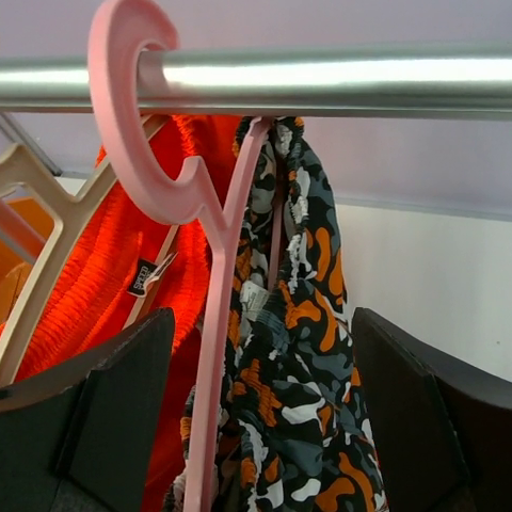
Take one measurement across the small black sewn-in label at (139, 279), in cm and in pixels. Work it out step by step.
Physical size ≈ 2.8 cm
Opposite edges: (133, 294), (148, 262)
Apparent size = √((148 - 133)² + (294 - 262)²) = 35 px
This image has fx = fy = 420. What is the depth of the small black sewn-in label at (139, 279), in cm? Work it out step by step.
Depth = focal length × physical size / apparent size = 420 × 2.8 / 35 = 33.6 cm
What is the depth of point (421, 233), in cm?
68.8
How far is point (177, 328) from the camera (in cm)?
31.3
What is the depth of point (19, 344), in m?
0.224
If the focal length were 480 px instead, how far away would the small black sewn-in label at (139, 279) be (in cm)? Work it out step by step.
Depth = focal length × physical size / apparent size = 480 × 2.8 / 35 = 38.4 cm
